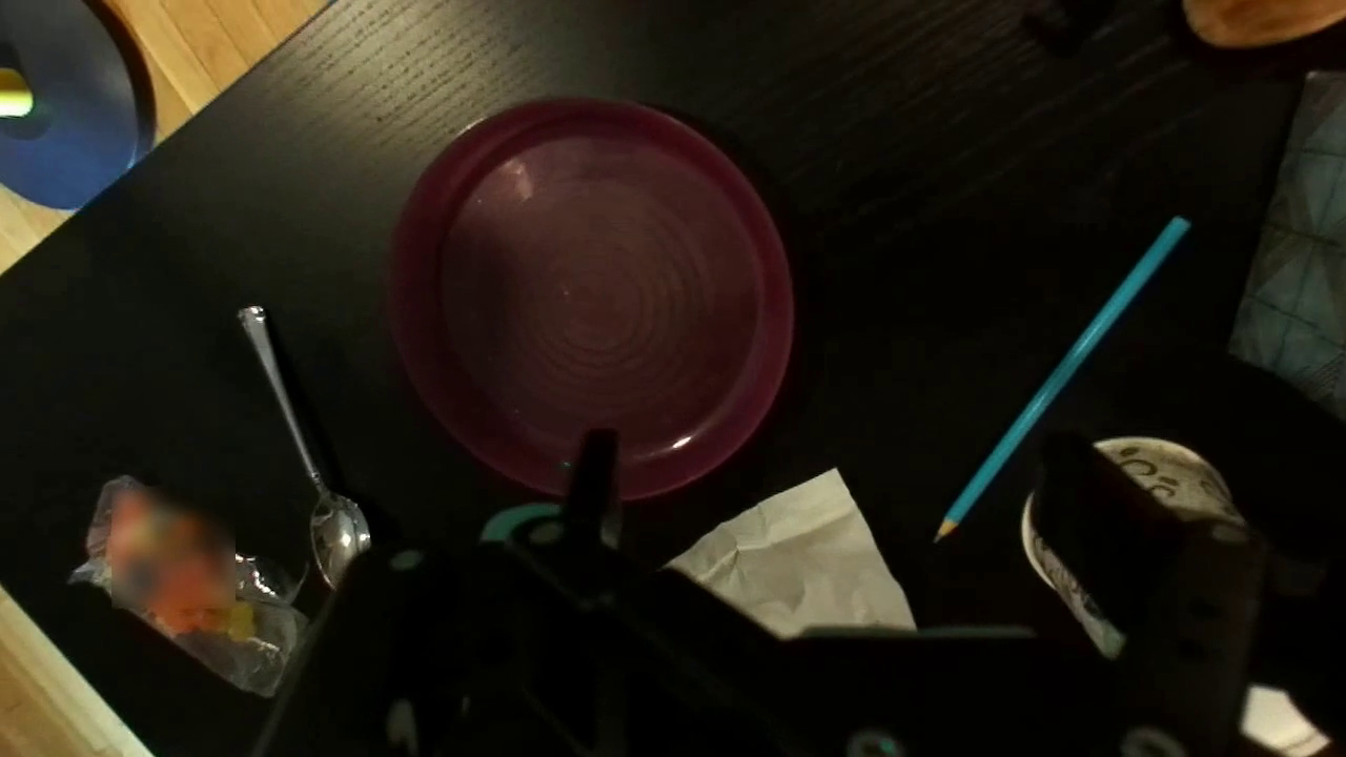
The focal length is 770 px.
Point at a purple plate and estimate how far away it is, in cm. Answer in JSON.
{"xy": [594, 295], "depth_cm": 36.0}
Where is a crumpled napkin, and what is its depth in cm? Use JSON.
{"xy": [810, 557], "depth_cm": 38.2}
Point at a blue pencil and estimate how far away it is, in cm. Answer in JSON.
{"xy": [1061, 380], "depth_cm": 33.7}
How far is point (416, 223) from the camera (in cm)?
35.4
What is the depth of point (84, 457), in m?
0.454
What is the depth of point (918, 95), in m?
0.312
